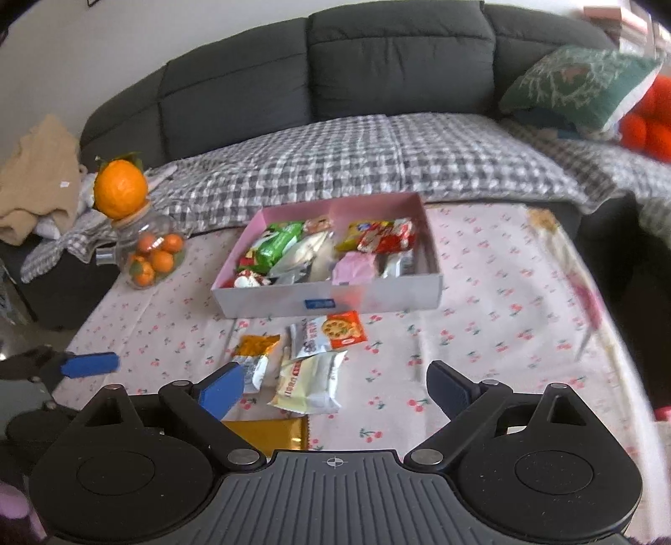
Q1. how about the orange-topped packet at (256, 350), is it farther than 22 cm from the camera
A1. Yes.

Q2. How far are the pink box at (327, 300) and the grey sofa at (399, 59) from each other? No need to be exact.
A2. 80 cm.

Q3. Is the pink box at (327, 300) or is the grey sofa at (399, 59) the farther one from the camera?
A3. The grey sofa.

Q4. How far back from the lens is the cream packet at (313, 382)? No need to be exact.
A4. 25 cm.

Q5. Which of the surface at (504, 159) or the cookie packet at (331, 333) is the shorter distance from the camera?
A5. The cookie packet at (331, 333).

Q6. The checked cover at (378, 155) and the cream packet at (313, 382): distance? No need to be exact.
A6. 40 cm.

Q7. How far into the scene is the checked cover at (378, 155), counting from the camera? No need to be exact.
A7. 50 cm.

